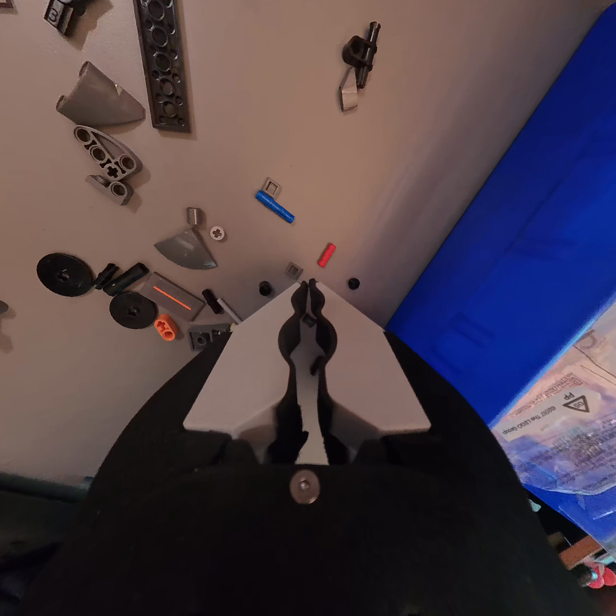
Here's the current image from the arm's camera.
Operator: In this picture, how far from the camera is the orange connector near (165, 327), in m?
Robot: 0.156 m
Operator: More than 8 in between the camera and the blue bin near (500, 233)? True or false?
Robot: false
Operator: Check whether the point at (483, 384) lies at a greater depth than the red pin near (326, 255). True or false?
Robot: false
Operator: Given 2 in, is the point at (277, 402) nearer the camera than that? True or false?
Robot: false
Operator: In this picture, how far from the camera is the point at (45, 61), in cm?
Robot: 10.6 cm
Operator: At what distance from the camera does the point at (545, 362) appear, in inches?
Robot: 3.7 in
